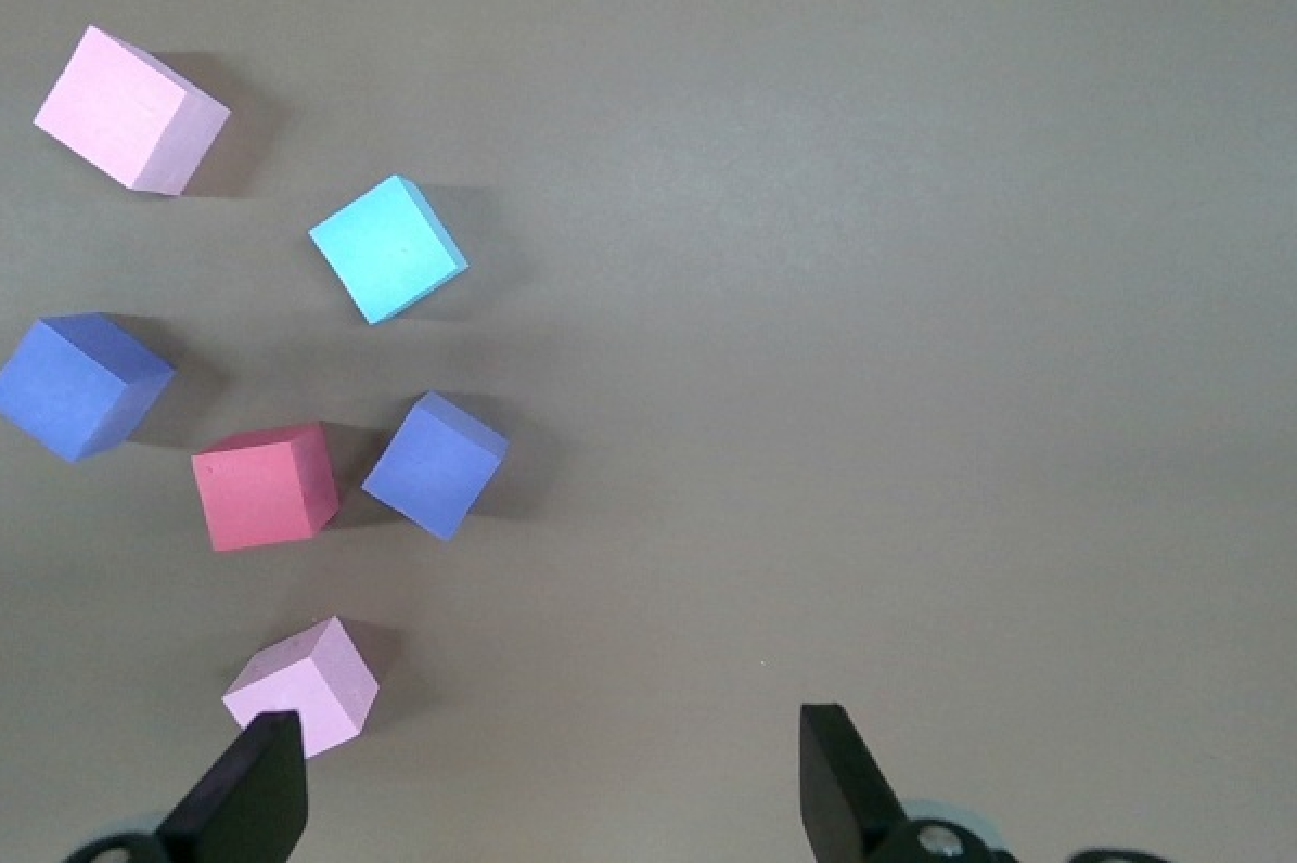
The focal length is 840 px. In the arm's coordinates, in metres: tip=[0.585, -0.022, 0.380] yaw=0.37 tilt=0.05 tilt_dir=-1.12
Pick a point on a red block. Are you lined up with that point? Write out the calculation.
Red block: at (267, 488)
Where the gripper would land: (582, 407)
Offset right in the picture ≈ -0.183 m
Offset up in the picture ≈ -0.035 m
Picture right, in the arm's axes = (cos(yaw), sin(yaw)) = (cos(0.37), sin(0.37)) = (0.932, 0.362)
Picture up, in the arm's axes = (-sin(yaw), cos(yaw)) = (-0.362, 0.932)
Move = offset right · picture right + offset up · picture up = -0.183 · (0.932, 0.362) + (-0.035) · (-0.362, 0.932) = (-0.158, -0.099) m
New position = tip + move = (0.585, -0.022) + (-0.158, -0.099) = (0.427, -0.121) m
Distance to move = √((-0.158)² + (-0.099)²) = 0.186 m
Lined up (within 0.02 m)? 0.186 ≥ 0.02, so no
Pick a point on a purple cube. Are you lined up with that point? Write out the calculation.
Purple cube: at (441, 460)
Where the gripper would land: (582, 407)
Offset right in the picture ≈ -0.081 m
Offset up in the picture ≈ -0.020 m
Picture right, in the arm's axes = (cos(yaw), sin(yaw)) = (cos(0.37), sin(0.37)) = (0.932, 0.362)
Picture up, in the arm's axes = (-sin(yaw), cos(yaw)) = (-0.362, 0.932)
Move = offset right · picture right + offset up · picture up = -0.081 · (0.932, 0.362) + (-0.020) · (-0.362, 0.932) = (-0.068, -0.048) m
New position = tip + move = (0.585, -0.022) + (-0.068, -0.048) = (0.517, -0.070) m
Distance to move = √((-0.068)² + (-0.048)²) = 0.083 m
Lined up (within 0.02 m)? 0.083 ≥ 0.02, so no
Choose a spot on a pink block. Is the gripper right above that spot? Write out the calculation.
Pink block: at (118, 107)
Where the gripper would land: (582, 407)
Offset right in the picture ≈ -0.243 m
Offset up in the picture ≈ 0.177 m
Picture right, in the arm's axes = (cos(yaw), sin(yaw)) = (cos(0.37), sin(0.37)) = (0.932, 0.362)
Picture up, in the arm's axes = (-sin(yaw), cos(yaw)) = (-0.362, 0.932)
Move = offset right · picture right + offset up · picture up = -0.243 · (0.932, 0.362) + 0.177 · (-0.362, 0.932) = (-0.291, 0.077) m
New position = tip + move = (0.585, -0.022) + (-0.291, 0.077) = (0.294, 0.055) m
Distance to move = √((-0.291)² + 0.077²) = 0.301 m
Lined up (within 0.02 m)? 0.301 ≥ 0.02, so no
